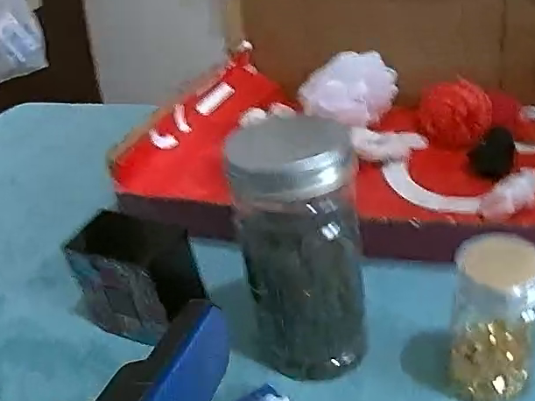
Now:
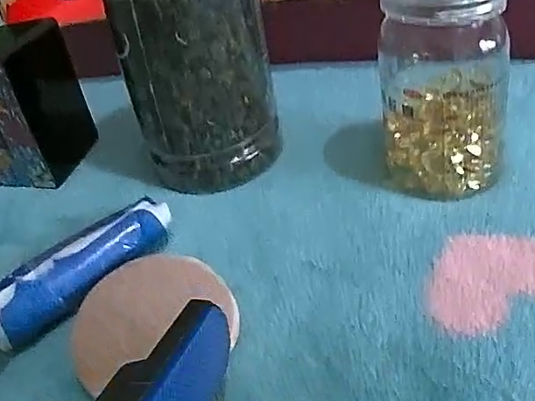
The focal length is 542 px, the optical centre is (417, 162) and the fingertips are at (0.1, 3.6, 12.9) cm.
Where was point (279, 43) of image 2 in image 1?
[364, 246]
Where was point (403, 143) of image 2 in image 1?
[460, 363]
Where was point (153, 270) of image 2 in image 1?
out of view
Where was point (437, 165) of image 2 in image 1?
[483, 385]
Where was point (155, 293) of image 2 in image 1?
out of view
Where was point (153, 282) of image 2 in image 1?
out of view
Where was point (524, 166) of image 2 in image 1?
out of view
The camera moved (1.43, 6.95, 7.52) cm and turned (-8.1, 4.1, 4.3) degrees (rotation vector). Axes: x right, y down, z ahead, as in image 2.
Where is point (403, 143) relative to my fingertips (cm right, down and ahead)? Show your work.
In image 1: (460, 363)
Lens distortion: too large to triangulate
Estimated depth ≈ 18.5 cm
Right of the camera = (x - centre x) * depth / focal length = (403 - 417) * 18.5 / 542 = -0.5 cm
Down from the camera = (y - centre y) * depth / focal length = (143 - 162) * 18.5 / 542 = -0.6 cm
From the fingertips = (right, down, depth) - fingertips = (-0.5, -0.6, 18.5) - (0.1, 3.6, 12.9) = (-0.6, -4.2, 5.6) cm
Between the fingers? no
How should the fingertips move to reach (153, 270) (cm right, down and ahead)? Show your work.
In image 1: out of view, so can't triangulate
Estimated depth ≈ 15.2 cm
Right of the camera ≈ -8.2 cm
Down from the camera ≈ 3.4 cm
From the fingertips = (right, down, depth) - fingertips = (-8.2, 3.4, 15.2) - (0.1, 3.6, 12.9) = (-8.3, -0.2, 2.3) cm
Between the fingers? no
